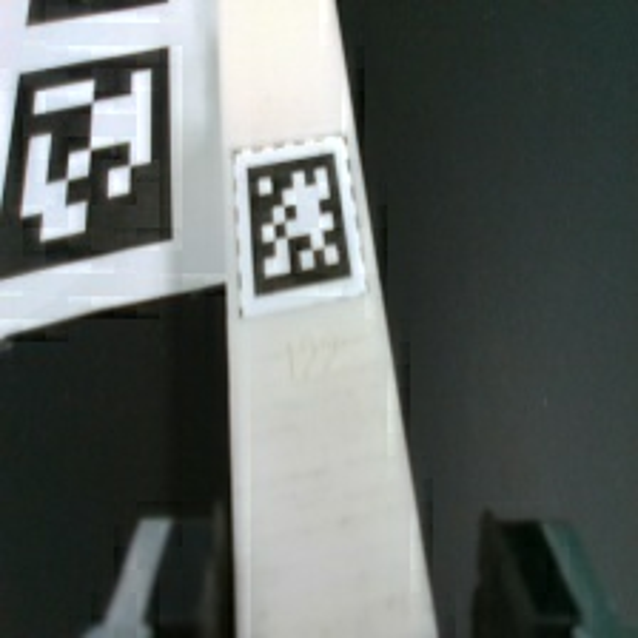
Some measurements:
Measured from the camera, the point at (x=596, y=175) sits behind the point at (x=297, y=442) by 6.5 cm.
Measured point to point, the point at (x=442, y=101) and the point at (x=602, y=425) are 7.4 cm apart.
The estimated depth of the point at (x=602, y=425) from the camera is 11.5 cm.
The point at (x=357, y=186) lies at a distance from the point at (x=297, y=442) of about 3.7 cm.
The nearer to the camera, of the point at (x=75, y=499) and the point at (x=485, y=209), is the point at (x=75, y=499).
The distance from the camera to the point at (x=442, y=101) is 15.2 cm.
